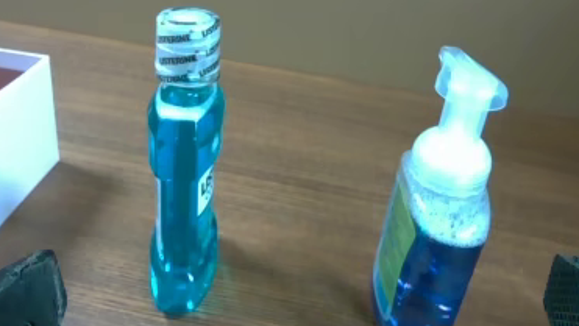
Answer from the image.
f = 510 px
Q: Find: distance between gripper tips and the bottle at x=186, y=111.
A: 16.4 centimeters
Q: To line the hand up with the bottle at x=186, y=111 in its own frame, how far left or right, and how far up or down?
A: 6.4 centimeters to the left and 3.9 centimeters down
